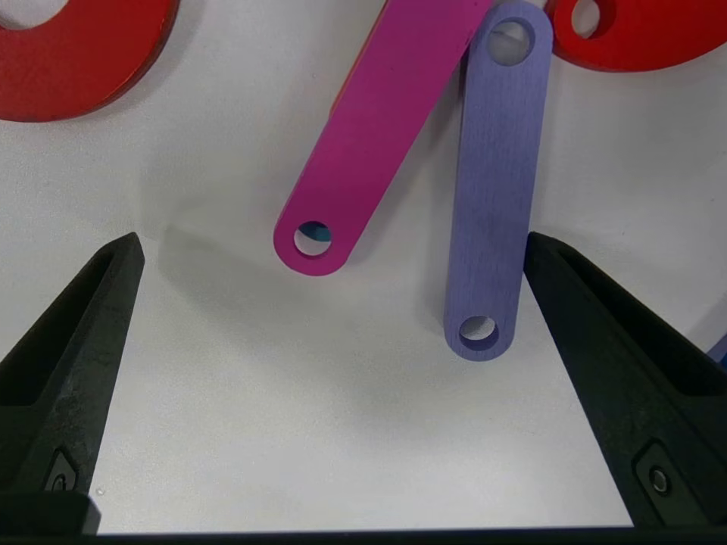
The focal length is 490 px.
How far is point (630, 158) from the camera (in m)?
0.125
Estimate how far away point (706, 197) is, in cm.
12.8
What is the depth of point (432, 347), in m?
0.141
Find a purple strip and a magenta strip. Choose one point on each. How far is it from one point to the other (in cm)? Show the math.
Purple strip: pixel (493, 189), depth ≈ 12.2 cm
Magenta strip: pixel (379, 128), depth ≈ 11.5 cm
Gap across the image ≈ 3.3 cm
Depth gap = 12.2 - 11.5 = 0.7 cm
Straight-line distance = √(gap across the image² + depth gap²) = √(3.3² + 0.7²) = 3.4 cm
